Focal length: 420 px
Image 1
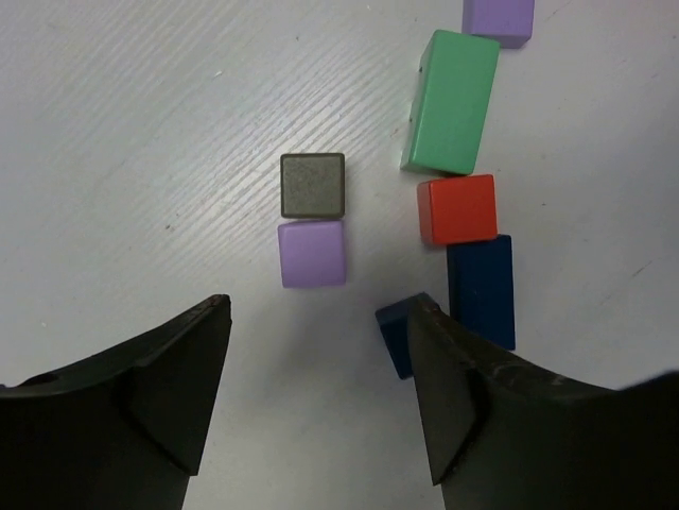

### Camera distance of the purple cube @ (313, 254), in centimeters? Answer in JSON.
{"estimate_cm": 19.3}

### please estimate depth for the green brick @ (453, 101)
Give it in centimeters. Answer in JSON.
{"estimate_cm": 18.3}

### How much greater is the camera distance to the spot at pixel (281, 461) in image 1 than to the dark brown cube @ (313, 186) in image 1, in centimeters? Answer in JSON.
{"estimate_cm": 4.8}

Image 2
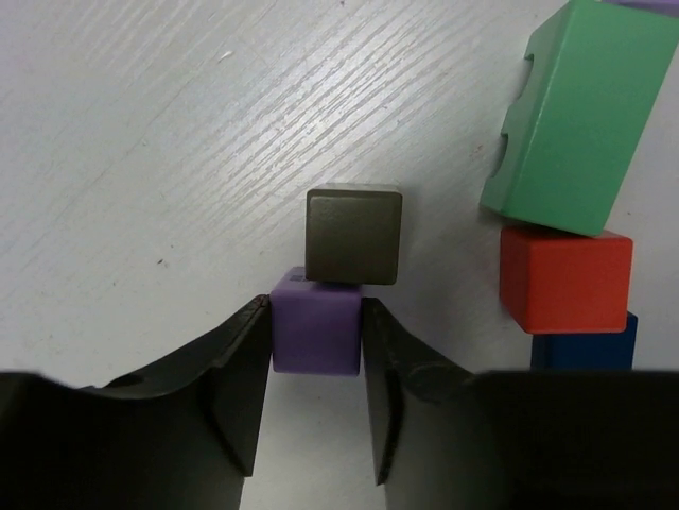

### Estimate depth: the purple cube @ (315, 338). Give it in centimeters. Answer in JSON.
{"estimate_cm": 13.7}

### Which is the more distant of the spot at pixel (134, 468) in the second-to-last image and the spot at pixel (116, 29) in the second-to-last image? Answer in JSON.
{"estimate": "spot at pixel (116, 29) in the second-to-last image"}

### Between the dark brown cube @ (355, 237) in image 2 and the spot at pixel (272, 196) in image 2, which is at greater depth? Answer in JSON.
{"estimate": "spot at pixel (272, 196) in image 2"}

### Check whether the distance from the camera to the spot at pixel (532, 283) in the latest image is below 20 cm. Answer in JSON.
{"estimate": true}

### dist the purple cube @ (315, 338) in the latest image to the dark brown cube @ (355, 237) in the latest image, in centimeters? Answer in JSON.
{"estimate_cm": 3.6}

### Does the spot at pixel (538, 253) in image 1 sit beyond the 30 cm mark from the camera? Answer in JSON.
{"estimate": false}

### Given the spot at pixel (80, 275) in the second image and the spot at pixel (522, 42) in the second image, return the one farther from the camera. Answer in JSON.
{"estimate": "spot at pixel (80, 275) in the second image"}

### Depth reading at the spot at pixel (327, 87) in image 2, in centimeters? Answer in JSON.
{"estimate_cm": 14.7}

